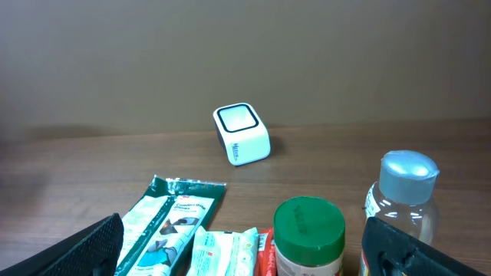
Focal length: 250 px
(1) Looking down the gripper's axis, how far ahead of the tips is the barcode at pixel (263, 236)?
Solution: 158 mm
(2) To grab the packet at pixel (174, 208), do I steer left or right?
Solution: Left
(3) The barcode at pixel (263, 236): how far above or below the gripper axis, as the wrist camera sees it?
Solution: Down 169 mm
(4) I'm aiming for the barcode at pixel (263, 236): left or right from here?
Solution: Right
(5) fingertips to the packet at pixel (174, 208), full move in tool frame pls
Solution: Left 107 mm, down 187 mm, forward 231 mm
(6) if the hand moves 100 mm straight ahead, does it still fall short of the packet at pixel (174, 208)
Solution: Yes
